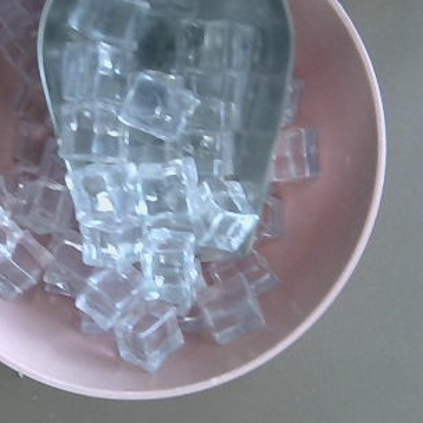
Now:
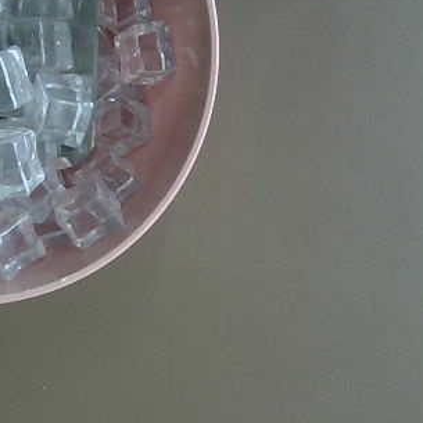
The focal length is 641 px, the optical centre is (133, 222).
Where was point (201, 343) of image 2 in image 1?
[296, 420]
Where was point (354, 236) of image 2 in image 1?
out of view
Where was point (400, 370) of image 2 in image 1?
out of view
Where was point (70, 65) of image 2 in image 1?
[230, 170]
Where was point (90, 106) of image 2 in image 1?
[252, 216]
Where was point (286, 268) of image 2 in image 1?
[383, 354]
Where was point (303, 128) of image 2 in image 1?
[412, 221]
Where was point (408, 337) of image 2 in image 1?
out of view
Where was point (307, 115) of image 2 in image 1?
[417, 210]
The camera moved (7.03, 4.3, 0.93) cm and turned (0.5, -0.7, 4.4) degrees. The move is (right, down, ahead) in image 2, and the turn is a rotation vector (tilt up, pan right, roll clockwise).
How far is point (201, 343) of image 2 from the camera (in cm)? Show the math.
Same point in image 1: (296, 420)
Lens distortion: small
Without the rotation = (296, 420) rotated by (-0.5, 0.7, -4.4) degrees = (320, 413)
Disparity in x = 320 - 201 = 119 px
Pixels from centre = 320 - 133 = 187 px
Depth = (focal length * move right - pixels from centre * move ahead) / disparity = (641 * 7.03 - 187 * 0.93) / 119 = (4506.23 - 173.91) / 119 = 4332.32 / 119 = 36.4 cm
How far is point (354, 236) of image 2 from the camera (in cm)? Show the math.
Same point in image 1: out of view, so can't triangulate
Depth by eye ~ 36.7 cm
